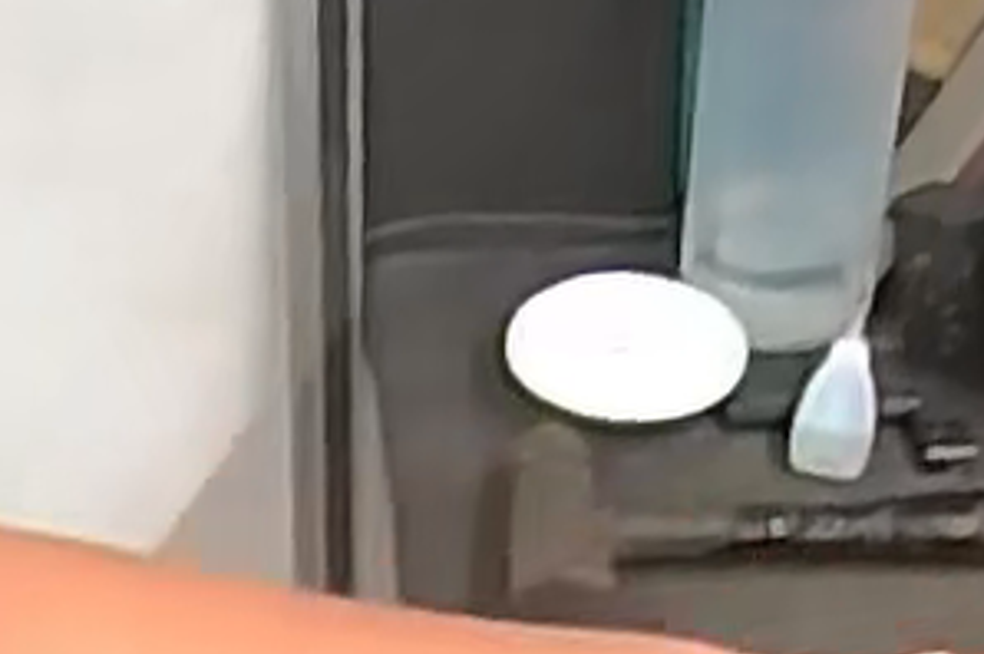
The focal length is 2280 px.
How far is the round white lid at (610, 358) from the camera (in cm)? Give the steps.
Edges: (501, 350), (750, 350)
Physical size ≈ 11.0 cm
Size in the image = 750 − 501 = 249 px
Depth = focal length × physical size / size in the image = 2280 × 11.0 / 249 = 100.7 cm
